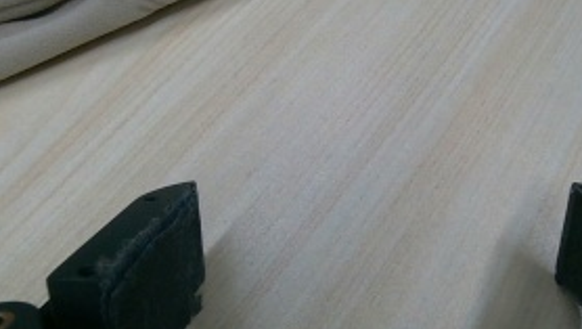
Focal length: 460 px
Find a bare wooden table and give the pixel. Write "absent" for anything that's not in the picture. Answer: (421, 139)
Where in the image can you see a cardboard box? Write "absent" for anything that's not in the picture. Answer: absent
